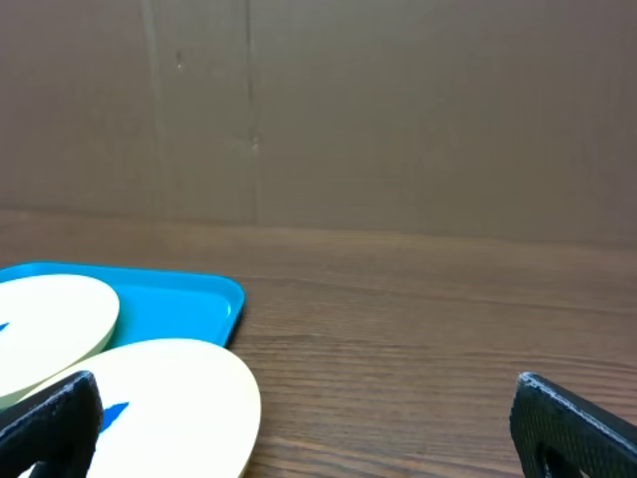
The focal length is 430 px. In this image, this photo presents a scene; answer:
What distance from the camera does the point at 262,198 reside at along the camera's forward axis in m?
0.630

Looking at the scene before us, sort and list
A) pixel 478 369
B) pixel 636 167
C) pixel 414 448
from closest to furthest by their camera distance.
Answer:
pixel 414 448
pixel 478 369
pixel 636 167

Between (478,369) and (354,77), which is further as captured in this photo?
(354,77)

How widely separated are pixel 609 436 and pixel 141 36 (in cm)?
64.8

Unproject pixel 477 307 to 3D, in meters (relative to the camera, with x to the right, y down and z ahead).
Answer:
(0.165, 0.072, 0.456)

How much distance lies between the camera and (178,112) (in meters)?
0.599

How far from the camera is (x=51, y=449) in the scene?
77mm

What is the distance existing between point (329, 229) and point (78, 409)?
1.819ft

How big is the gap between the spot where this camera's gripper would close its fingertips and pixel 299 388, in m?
0.265

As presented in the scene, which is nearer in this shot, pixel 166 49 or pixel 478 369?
pixel 478 369

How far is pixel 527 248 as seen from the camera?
584mm

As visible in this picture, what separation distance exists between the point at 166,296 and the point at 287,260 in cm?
15.5

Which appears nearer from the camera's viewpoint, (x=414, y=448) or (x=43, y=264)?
(x=414, y=448)

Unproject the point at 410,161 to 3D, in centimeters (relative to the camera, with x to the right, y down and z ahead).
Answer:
(12.2, -10.4, 57.9)

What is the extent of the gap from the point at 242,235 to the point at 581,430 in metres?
0.570

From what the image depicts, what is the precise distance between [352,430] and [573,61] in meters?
0.481

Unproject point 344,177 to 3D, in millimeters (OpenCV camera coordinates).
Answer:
(35, -86, 601)

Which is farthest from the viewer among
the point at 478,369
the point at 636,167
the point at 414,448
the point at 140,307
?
the point at 636,167

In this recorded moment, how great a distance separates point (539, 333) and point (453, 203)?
0.747 feet

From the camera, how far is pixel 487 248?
1.914ft

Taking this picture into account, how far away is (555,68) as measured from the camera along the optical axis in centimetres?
51.2

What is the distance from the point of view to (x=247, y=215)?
0.644m

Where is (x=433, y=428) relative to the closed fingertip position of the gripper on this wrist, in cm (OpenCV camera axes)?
(8.6, 10.2, 21.7)

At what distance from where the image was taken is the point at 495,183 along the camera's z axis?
57.5 centimetres

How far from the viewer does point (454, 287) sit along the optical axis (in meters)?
0.492

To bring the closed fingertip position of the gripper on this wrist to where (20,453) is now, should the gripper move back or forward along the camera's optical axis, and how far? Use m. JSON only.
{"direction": "back", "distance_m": 0.027}

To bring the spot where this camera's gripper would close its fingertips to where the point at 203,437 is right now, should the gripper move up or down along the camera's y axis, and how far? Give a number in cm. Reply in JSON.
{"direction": "down", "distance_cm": 9.8}
